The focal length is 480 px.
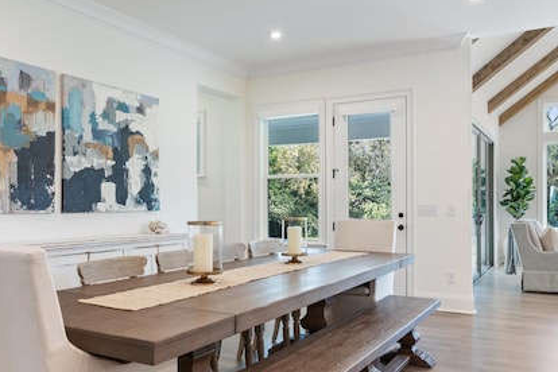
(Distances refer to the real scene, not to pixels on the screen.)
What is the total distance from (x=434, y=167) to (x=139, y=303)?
4.11 m

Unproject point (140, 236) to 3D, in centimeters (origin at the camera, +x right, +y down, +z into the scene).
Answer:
(-120, 44, 409)

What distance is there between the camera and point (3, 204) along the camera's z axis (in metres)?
3.36

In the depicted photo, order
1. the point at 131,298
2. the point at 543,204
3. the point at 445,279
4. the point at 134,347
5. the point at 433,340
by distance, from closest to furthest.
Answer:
the point at 134,347 → the point at 131,298 → the point at 433,340 → the point at 445,279 → the point at 543,204

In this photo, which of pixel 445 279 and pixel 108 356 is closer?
pixel 108 356

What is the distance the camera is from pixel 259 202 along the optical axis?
6.24 m

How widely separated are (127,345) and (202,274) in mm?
820

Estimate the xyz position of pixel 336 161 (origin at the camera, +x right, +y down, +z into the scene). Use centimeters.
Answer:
(68, -29, 577)

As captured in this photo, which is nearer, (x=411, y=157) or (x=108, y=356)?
(x=108, y=356)

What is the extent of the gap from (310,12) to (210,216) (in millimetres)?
3130

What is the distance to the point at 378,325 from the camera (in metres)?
2.79

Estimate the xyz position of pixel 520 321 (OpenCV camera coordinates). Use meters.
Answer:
(2.34, 1.31, 4.63)

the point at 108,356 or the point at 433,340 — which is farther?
the point at 433,340

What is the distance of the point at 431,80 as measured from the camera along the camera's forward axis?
17.2ft

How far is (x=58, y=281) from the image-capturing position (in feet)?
10.7

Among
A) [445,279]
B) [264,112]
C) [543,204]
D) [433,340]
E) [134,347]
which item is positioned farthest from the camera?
[543,204]

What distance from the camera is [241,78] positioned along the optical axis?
6252 millimetres

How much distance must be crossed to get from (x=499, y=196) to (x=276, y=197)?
541 centimetres

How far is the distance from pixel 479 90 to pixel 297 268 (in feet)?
18.5

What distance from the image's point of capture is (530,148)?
933cm

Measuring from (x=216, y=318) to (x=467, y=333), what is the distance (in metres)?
3.27

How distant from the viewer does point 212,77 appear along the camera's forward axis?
569 centimetres

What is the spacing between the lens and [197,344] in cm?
148
